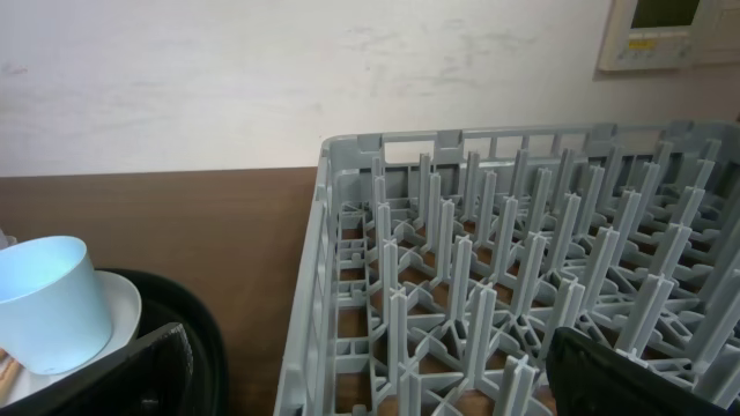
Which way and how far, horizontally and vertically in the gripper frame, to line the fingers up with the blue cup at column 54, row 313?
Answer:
left 21.3 centimeters; down 10.0 centimeters
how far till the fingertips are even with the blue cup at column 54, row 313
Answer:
12.6 centimeters
